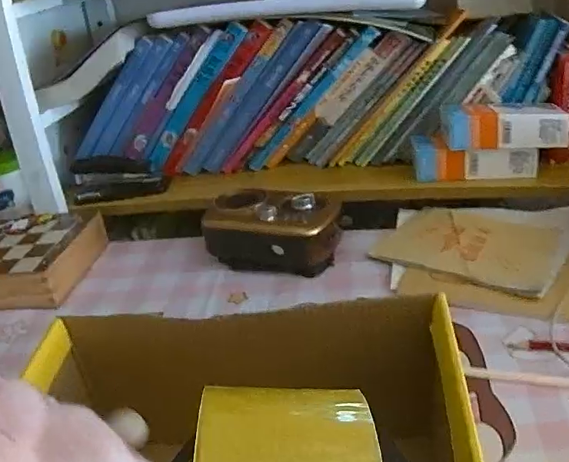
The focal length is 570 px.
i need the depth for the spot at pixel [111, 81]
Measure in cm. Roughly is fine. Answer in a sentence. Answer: Seen from the camera, the spot at pixel [111, 81] lies at a depth of 71 cm.
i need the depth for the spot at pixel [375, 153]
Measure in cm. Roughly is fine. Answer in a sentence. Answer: Seen from the camera, the spot at pixel [375, 153] lies at a depth of 70 cm.
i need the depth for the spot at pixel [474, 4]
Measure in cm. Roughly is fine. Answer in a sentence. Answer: Seen from the camera, the spot at pixel [474, 4] lies at a depth of 65 cm.
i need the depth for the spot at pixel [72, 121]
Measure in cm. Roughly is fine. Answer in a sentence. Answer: Seen from the camera, the spot at pixel [72, 121] lies at a depth of 74 cm.
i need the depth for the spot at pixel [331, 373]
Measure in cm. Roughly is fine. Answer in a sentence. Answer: Seen from the camera, the spot at pixel [331, 373] lies at a depth of 34 cm.
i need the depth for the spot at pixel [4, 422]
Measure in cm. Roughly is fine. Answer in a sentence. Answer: Seen from the camera, the spot at pixel [4, 422] lies at a depth of 16 cm.
